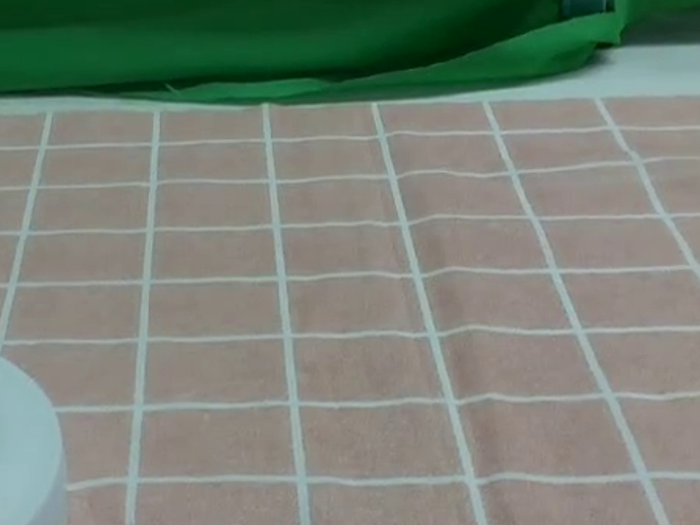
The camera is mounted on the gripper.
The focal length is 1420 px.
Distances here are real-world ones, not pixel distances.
line length the spot at (x=144, y=201) to the spot at (x=180, y=94): 10.7 cm
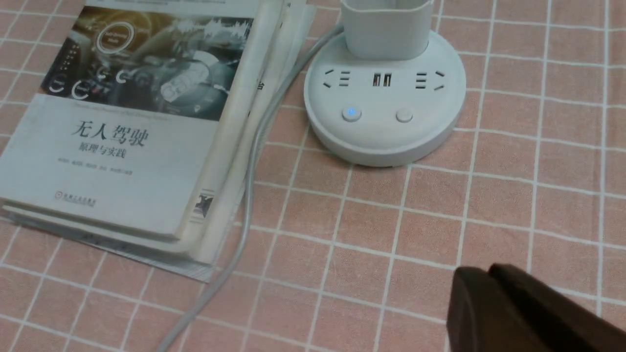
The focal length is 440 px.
line length the spot at (x=228, y=182) to the spot at (x=63, y=99): 17.4 cm
